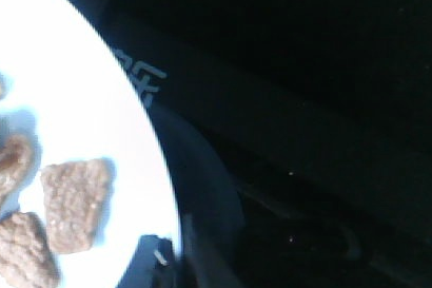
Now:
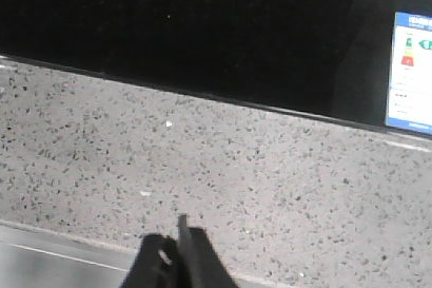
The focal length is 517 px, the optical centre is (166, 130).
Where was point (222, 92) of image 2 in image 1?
out of view
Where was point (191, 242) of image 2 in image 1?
on the gripper
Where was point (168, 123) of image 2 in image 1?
out of view
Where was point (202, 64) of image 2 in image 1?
out of view
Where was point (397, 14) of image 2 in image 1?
out of view
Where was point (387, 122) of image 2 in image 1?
out of view
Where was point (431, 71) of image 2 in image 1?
out of view
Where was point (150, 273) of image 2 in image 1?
on the gripper
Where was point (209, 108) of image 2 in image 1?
out of view
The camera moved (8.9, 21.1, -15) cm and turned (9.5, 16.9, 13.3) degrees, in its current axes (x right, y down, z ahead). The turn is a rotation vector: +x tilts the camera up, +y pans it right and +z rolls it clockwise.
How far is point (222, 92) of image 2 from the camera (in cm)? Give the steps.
Match in image 1: out of view, so can't triangulate
Depth ~ 26.9 cm
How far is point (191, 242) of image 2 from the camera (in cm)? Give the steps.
Match in image 1: it moves with the camera, so can't triangulate
Depth ~ 10.6 cm
